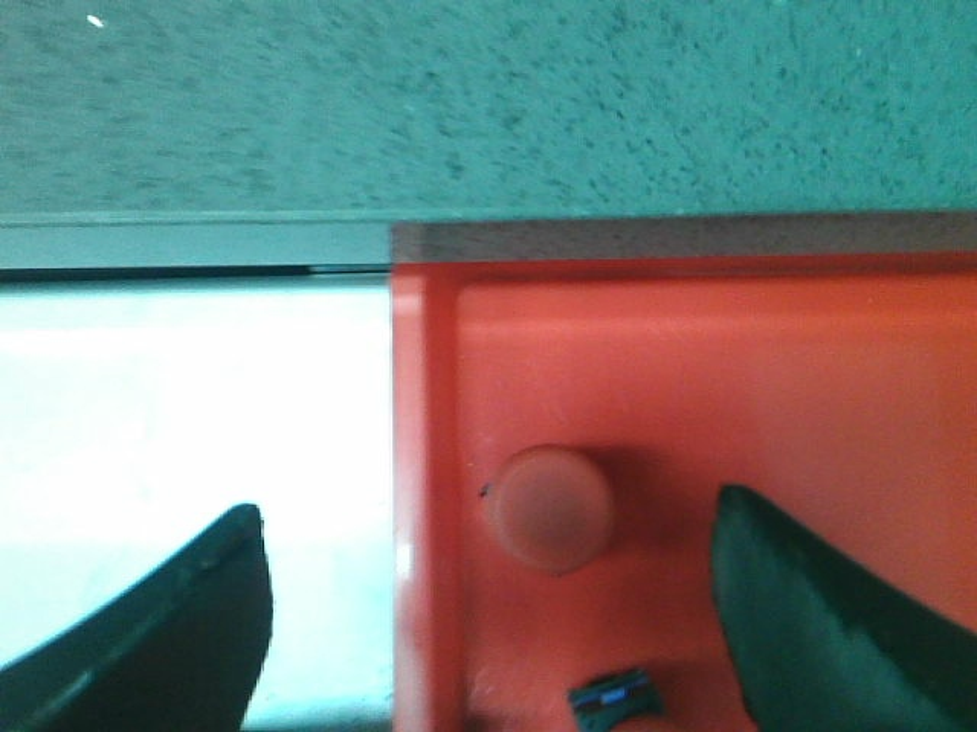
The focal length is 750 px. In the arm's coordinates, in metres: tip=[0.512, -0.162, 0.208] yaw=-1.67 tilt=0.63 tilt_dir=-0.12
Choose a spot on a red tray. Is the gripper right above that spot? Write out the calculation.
Red tray: at (423, 459)
Where the gripper would land: (494, 556)
Error right in the image: about -0.024 m
Error up in the image: about 0.033 m
Image right, in the arm's axes = (cos(yaw), sin(yaw)) = (cos(-1.67), sin(-1.67)) = (-0.099, -0.995)
Image up, in the arm's axes = (-sin(yaw), cos(yaw)) = (0.995, -0.099)
Move = error right * image right + error up * image up = -0.024 * (-0.099, -0.995) + 0.033 * (0.995, -0.099) = (0.035, 0.021) m
Target = tip + move = (0.512, -0.162) + (0.035, 0.021) = (0.547, -0.141) m
Length of the move = sqrt(0.035^2 + 0.021^2) = 0.041 m
Lined up (within 0.02 m)? 0.041 >= 0.02, so no
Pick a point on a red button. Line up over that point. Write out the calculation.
Red button: at (553, 508)
Where the gripper would land: (494, 556)
Error right in the image: about 0.016 m
Error up in the image: about 0.014 m
Image right, in the arm's axes = (cos(yaw), sin(yaw)) = (cos(-1.67), sin(-1.67)) = (-0.099, -0.995)
Image up, in the arm's axes = (-sin(yaw), cos(yaw)) = (0.995, -0.099)
Move = error right * image right + error up * image up = 0.016 * (-0.099, -0.995) + 0.014 * (0.995, -0.099) = (0.012, -0.017) m
Target = tip + move = (0.512, -0.162) + (0.012, -0.017) = (0.524, -0.179) m
Length of the move = sqrt(0.012^2 + (-0.017)^2) = 0.021 m
Lined up to begin with (within 0.02 m)? 0.021 >= 0.02, so no
